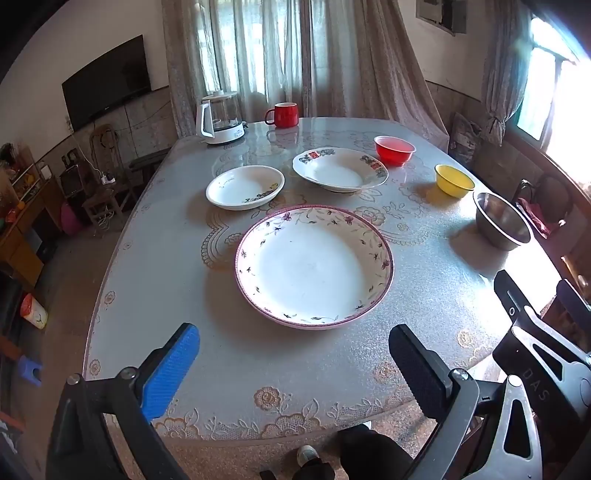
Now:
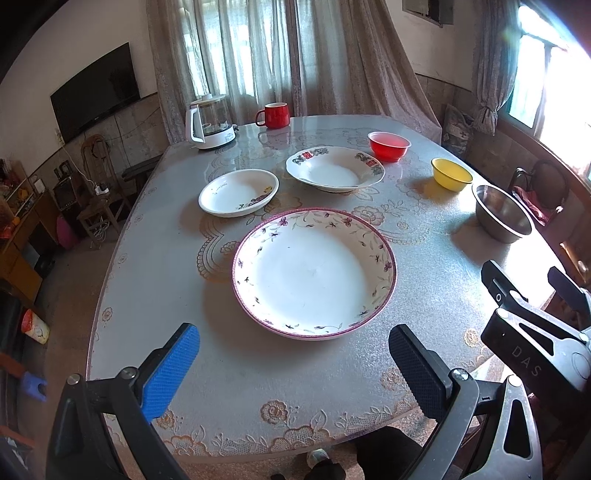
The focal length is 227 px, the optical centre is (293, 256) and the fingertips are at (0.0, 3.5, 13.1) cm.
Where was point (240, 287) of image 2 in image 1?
[242, 275]
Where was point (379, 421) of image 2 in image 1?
[370, 413]
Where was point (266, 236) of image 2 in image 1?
[270, 230]
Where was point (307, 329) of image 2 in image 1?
[304, 319]
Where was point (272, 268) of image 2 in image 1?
[274, 260]
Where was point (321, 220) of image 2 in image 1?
[324, 217]
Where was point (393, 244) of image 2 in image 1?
[392, 244]
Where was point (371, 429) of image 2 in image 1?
[362, 420]
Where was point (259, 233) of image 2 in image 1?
[263, 227]
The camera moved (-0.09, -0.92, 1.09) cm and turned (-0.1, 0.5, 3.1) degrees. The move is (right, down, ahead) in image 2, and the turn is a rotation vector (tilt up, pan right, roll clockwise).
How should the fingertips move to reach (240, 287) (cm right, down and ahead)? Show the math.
Same point in image 1: (242, 275)
Lens distortion: too large to triangulate
Estimated depth ≈ 25.6 cm
Right of the camera ≈ -6.1 cm
Down from the camera ≈ 3.6 cm
Offset = (right, down, depth) - fingertips = (-6.1, 3.6, 25.6) - (0.0, 3.5, 13.1) = (-6.1, 0.1, 12.5) cm
Would closing now pinch that exact spot? no
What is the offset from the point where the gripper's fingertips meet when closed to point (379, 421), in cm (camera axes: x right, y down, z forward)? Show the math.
Same point in image 1: (370, 413)
Lens distortion: too large to triangulate
Estimated depth ≈ 16.5 cm
Right of the camera ≈ 8.4 cm
Down from the camera ≈ 15.9 cm
Offset = (right, down, depth) - fingertips = (8.4, 15.9, 16.5) - (0.0, 3.5, 13.1) = (8.4, 12.4, 3.4) cm
Would closing now pinch that exact spot? no
